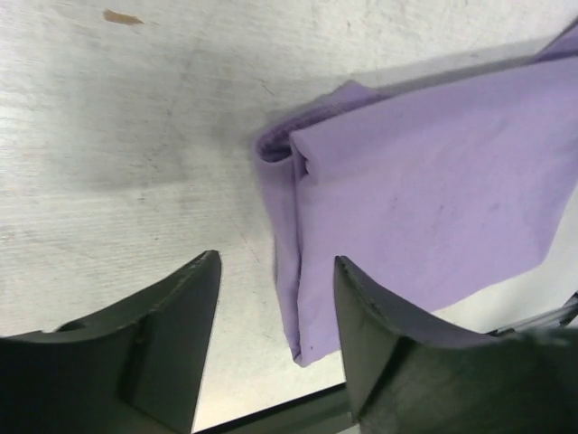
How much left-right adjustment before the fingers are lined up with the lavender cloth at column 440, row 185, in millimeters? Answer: Right by 107 millimeters
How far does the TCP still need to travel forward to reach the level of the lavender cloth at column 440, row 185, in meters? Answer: About 0.087 meters
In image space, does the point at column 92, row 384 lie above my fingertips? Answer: No
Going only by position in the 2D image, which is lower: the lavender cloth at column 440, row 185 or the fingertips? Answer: The fingertips
